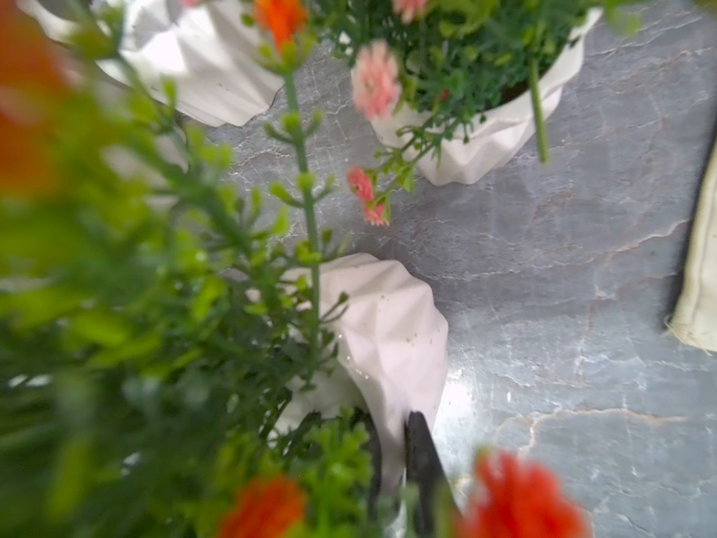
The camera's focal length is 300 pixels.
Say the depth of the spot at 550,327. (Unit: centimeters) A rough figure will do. I'd say 16 cm.
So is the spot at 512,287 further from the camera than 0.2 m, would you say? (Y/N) N.
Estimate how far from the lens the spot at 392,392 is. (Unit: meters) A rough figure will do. 0.09 m, roughly.
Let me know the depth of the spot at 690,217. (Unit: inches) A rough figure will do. 6 in from the camera.
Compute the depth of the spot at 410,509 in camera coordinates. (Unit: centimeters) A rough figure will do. It's 7 cm away.
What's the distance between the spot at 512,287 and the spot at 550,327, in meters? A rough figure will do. They're about 0.03 m apart.
